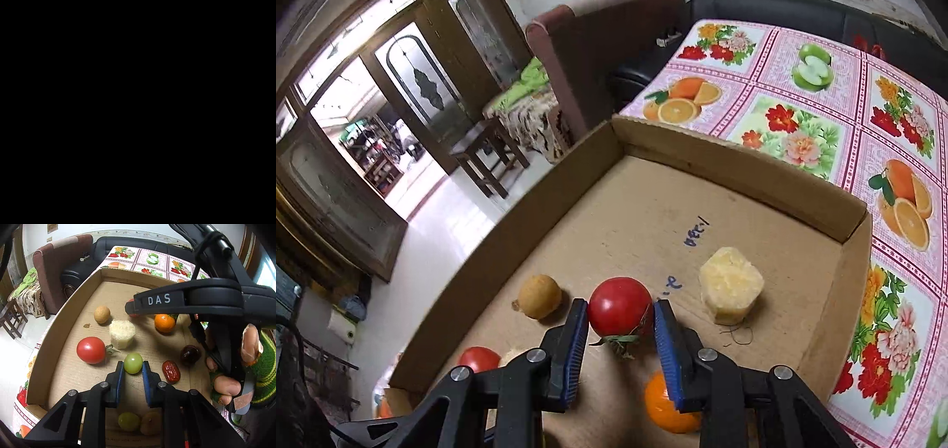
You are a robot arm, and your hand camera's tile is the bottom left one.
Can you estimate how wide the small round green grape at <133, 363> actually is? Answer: 2.1 centimeters.
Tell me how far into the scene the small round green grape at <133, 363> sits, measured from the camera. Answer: 11.4 centimeters.
